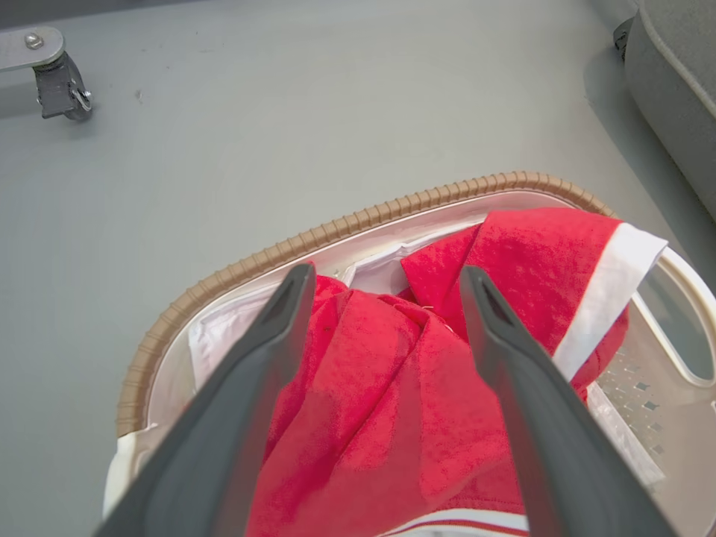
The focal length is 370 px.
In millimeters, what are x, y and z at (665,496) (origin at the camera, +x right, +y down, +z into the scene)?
(177, 132, 195)

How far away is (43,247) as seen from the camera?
338mm

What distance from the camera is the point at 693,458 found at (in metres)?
0.199

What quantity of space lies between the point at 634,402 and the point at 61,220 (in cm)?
50.2

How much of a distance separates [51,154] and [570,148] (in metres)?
0.576

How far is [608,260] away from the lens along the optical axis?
0.541ft

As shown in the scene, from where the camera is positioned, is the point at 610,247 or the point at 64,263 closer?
the point at 610,247

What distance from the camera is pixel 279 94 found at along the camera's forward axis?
415 millimetres

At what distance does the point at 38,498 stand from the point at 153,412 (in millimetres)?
211

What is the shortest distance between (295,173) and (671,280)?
32.9 centimetres

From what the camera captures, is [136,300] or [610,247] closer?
[610,247]

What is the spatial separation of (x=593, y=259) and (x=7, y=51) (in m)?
0.491

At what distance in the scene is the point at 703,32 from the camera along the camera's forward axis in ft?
0.991

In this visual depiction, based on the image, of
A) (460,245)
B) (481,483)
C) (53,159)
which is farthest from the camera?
(53,159)

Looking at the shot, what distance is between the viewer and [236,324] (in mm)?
190

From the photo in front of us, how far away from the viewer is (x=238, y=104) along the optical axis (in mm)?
406

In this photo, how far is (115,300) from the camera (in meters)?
0.328

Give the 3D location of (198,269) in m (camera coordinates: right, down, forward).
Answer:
(-0.144, 0.001, 0.342)

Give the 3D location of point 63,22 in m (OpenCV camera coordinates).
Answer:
(-0.353, -0.295, 0.425)

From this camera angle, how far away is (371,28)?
0.464 metres

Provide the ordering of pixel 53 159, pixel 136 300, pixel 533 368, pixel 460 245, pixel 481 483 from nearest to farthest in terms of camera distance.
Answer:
pixel 533 368 < pixel 481 483 < pixel 460 245 < pixel 136 300 < pixel 53 159

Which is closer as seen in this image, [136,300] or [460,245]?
[460,245]

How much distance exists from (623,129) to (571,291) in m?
0.412
